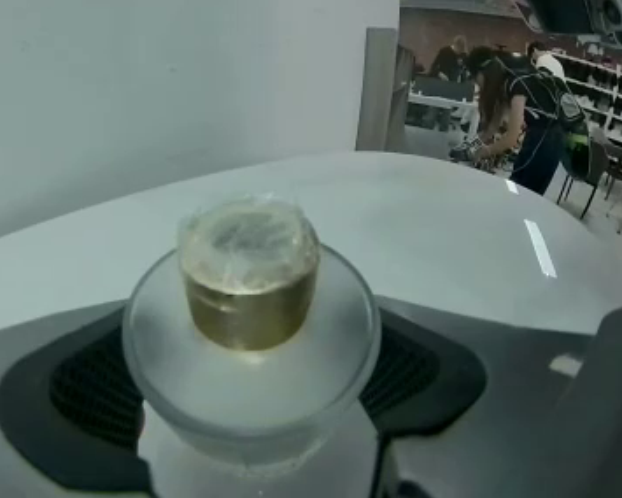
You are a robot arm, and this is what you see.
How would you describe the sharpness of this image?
The image is rather soft and somewhat blurred, with little fine detail visible.

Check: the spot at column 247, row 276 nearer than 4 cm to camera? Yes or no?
No.

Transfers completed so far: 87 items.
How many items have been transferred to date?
87 items

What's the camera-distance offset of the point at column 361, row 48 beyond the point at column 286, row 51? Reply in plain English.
I'd say 46.6 cm.

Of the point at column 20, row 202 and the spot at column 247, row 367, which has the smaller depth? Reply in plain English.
The nearer one is the spot at column 247, row 367.

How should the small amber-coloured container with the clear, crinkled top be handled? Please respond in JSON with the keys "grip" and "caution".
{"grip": "Hold it gently by its sides and keep it upright.", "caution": "Avoid pressing on the thin, crinkled top, and move it slowly in case it contains liquid."}

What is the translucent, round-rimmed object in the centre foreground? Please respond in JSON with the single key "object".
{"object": "a frosted, translucent cup or bowl-like vessel"}

